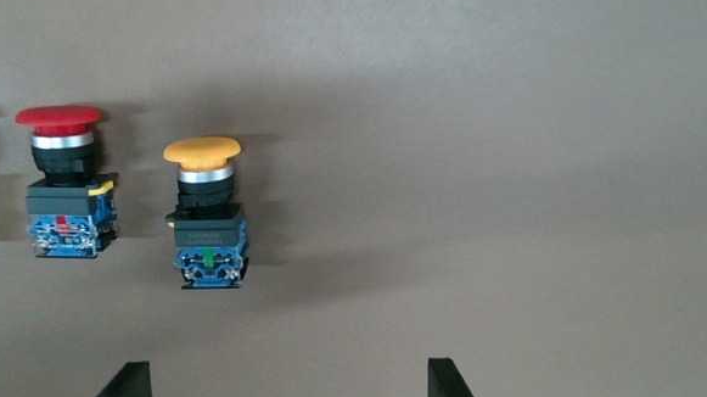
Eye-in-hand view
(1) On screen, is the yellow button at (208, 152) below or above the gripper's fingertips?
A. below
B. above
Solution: B. above
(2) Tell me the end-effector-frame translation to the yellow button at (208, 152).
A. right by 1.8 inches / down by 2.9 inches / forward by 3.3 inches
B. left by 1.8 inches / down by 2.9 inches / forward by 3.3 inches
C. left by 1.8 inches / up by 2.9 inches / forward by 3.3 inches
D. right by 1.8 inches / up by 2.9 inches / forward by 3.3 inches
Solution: C. left by 1.8 inches / up by 2.9 inches / forward by 3.3 inches
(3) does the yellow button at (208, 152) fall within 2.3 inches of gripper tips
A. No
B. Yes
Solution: A. No
